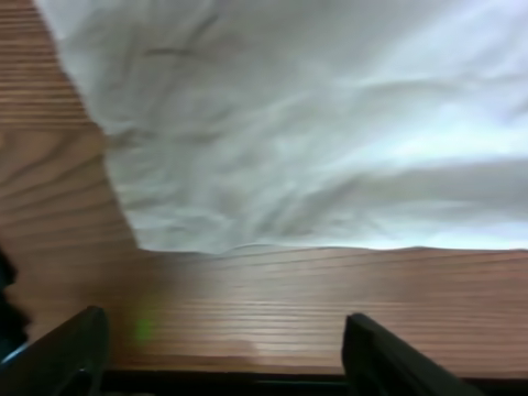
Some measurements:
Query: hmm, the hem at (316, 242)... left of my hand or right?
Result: Right.
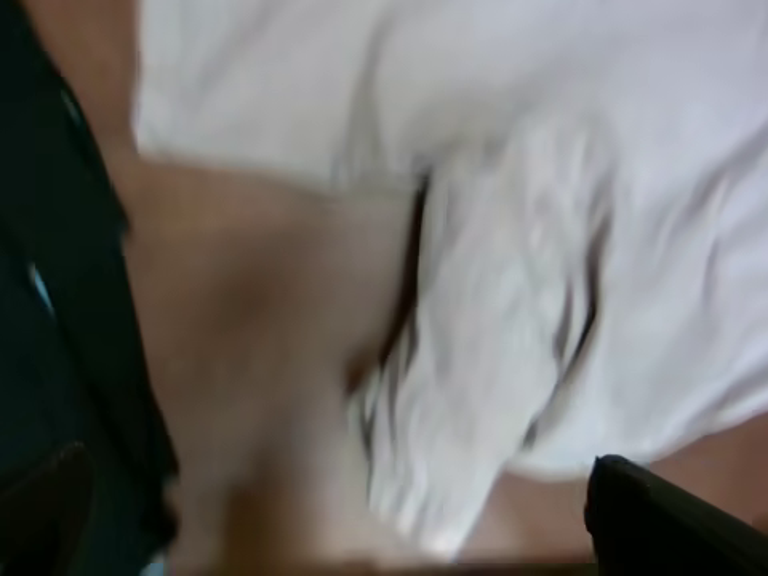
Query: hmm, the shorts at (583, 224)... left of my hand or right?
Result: Right.
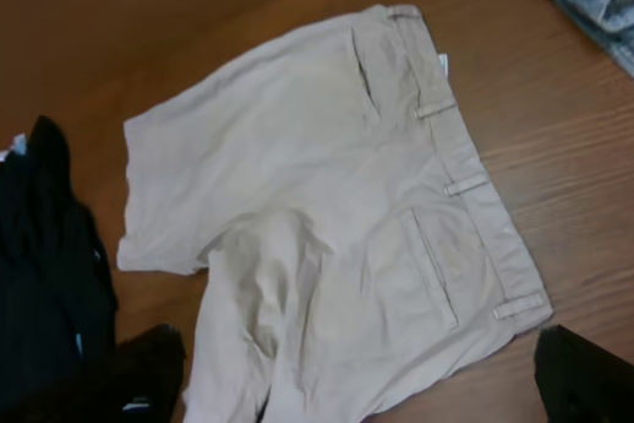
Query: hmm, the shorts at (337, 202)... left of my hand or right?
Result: Left.
